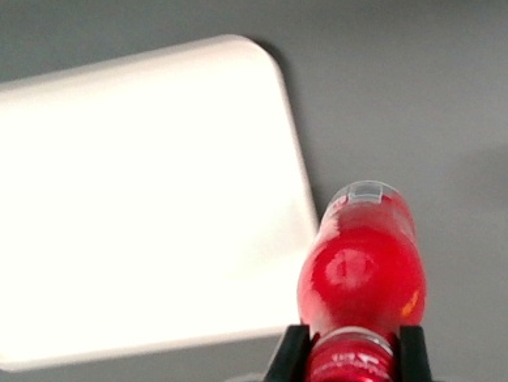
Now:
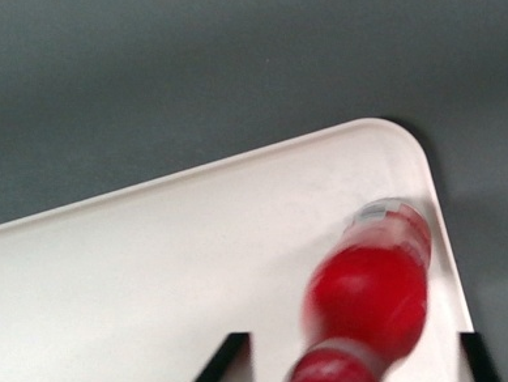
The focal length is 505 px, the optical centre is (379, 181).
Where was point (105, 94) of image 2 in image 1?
[51, 4]
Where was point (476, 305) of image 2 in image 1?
[312, 182]
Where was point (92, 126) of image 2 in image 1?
[42, 27]
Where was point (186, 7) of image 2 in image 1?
out of view
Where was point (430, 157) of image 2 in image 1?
[283, 72]
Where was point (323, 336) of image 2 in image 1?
moved
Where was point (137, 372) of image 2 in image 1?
[76, 208]
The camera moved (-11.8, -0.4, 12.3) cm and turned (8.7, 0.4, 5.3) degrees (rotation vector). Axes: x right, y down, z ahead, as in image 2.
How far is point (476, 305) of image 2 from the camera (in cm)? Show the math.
Same point in image 1: (312, 182)
Lens distortion: small
With the camera's turn undone = (312, 182) rotated by (-8.7, -0.4, -5.3) degrees = (311, 266)
Disparity in x = 311 - 476 = -165 px
Pixels from centre = 311 - 379 = -68 px
Depth = (focal length × move right - pixels from centre × move ahead) / disparity = (505 × (-11.8) - (-68) × 12.3) / (-165) = (-5959 - (-836.4)) / (-165) = -5122.6 / (-165) = 31.0 cm
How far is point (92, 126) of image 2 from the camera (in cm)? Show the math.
Same point in image 1: (42, 27)
Lens distortion: too large to triangulate
Depth ≈ 31.1 cm
